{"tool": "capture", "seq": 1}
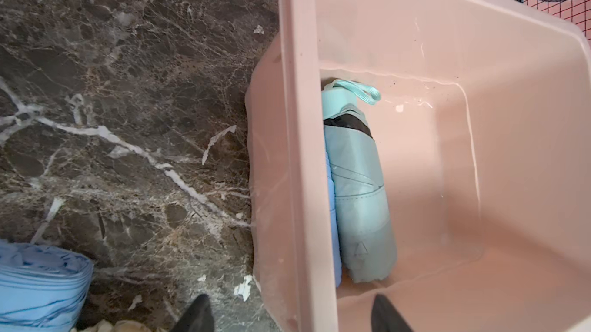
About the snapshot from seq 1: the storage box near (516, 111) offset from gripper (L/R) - 22 cm right
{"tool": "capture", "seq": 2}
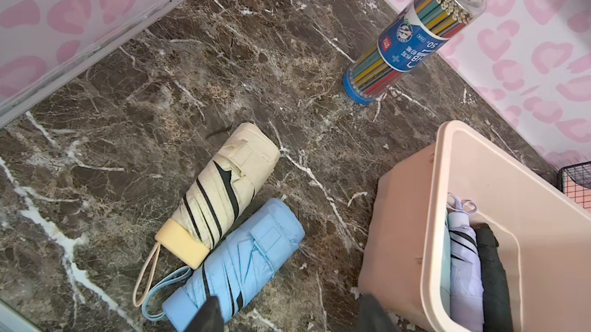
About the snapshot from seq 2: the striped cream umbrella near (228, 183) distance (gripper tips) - 23 cm
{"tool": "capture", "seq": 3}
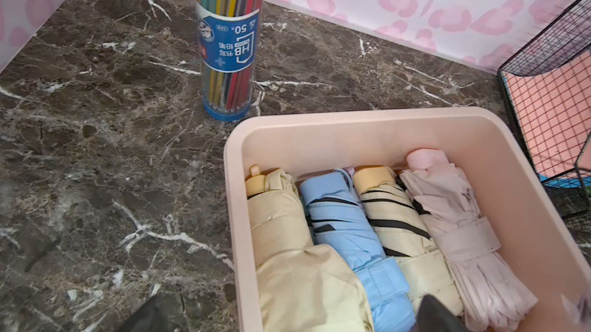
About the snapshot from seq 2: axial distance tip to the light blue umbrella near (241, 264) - 15 cm
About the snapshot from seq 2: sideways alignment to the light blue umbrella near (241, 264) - 5 cm left
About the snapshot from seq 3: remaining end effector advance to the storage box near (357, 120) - 19 cm
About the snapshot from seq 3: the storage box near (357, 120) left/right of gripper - Right
